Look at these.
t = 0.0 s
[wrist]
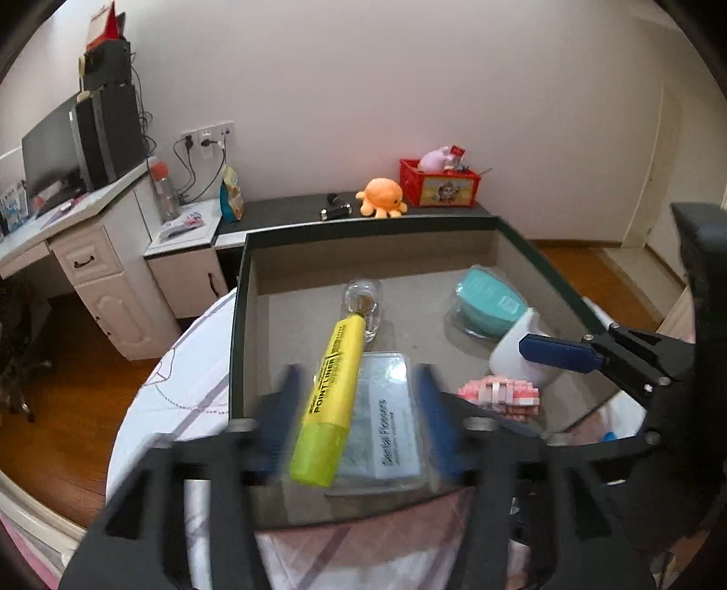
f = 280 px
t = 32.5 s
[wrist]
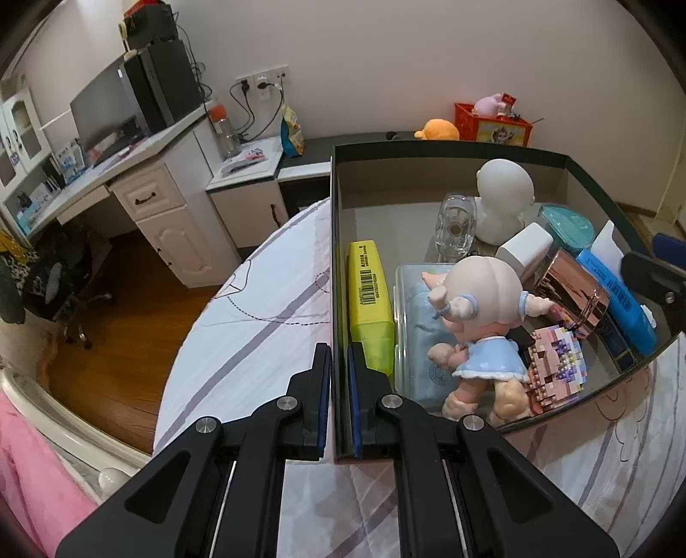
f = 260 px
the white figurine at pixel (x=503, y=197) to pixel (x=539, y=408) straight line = 14.2 cm.
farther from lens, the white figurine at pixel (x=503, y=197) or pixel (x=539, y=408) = The white figurine at pixel (x=503, y=197).
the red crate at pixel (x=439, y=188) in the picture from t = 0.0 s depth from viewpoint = 109.9 cm.
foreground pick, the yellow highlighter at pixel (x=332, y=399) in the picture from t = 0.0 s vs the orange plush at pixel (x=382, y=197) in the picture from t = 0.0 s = The yellow highlighter.
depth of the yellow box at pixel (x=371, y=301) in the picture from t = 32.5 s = 15.9 cm.
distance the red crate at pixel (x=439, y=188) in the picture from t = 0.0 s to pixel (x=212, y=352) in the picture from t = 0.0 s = 113.1 cm.
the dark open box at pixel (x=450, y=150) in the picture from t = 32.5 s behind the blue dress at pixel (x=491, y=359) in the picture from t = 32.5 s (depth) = 12.7 cm.
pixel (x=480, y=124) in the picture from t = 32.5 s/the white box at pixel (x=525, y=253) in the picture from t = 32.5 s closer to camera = The white box at pixel (x=525, y=253) in the picture from t = 32.5 s.
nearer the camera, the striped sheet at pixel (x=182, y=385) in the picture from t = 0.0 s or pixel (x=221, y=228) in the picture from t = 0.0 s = The striped sheet at pixel (x=182, y=385) in the picture from t = 0.0 s.
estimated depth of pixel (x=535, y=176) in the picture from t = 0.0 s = 137.4 cm.
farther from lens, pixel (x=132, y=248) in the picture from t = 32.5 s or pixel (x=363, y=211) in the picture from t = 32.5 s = Pixel (x=132, y=248) in the picture from t = 32.5 s.
